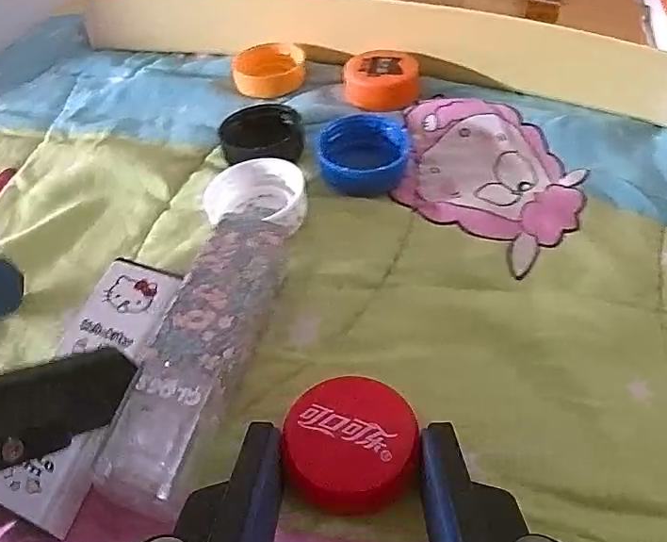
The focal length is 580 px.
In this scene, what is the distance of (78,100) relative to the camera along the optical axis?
0.811ft

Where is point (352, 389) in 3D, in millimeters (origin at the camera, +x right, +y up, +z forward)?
(4, -26, 125)

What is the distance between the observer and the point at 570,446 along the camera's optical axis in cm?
12.6

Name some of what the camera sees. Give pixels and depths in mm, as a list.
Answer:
- red bottle cap (352, 446): 117 mm

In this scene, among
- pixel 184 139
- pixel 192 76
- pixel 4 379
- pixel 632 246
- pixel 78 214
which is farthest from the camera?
pixel 192 76

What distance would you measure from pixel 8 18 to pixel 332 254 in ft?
1.012

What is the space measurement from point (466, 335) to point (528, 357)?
0.69 inches

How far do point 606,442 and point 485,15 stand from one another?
165 mm

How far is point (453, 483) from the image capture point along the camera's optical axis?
0.096 metres

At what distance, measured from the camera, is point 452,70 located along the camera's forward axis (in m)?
0.233

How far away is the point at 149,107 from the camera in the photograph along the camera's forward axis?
0.232m

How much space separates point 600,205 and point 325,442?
0.412 ft

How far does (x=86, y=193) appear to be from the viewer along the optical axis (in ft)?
0.654

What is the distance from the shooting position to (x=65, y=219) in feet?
0.626

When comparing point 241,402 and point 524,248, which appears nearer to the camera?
point 241,402

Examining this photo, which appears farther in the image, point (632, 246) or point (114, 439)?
point (632, 246)

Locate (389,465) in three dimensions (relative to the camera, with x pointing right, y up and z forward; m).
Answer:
(0.011, -0.040, 0.114)

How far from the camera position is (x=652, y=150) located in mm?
202
